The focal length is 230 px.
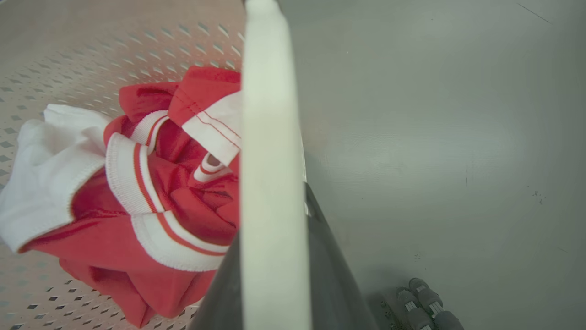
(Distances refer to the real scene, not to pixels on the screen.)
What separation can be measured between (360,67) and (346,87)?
33mm

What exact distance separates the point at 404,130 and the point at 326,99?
0.371 ft

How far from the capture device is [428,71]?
0.990 feet

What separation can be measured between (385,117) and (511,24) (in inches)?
8.39

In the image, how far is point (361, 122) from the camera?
31.2 centimetres

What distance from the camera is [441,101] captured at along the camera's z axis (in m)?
0.297

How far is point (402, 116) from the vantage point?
304 millimetres

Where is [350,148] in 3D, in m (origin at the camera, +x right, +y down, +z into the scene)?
(0.080, -0.048, 0.314)

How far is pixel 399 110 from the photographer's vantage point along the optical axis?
305 millimetres

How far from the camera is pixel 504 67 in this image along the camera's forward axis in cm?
28.6

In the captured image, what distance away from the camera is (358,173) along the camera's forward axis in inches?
12.31

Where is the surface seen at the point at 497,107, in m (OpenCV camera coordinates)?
(0.267, -0.099, 0.284)

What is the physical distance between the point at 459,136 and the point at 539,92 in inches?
4.56

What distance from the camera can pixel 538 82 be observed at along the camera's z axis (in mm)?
275

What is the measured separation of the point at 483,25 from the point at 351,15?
181 millimetres

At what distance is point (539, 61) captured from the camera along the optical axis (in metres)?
0.276

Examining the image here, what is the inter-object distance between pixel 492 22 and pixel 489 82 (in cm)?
8.8

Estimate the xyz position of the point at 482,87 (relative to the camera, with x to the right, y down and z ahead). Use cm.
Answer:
(25.0, -12.7, 29.0)
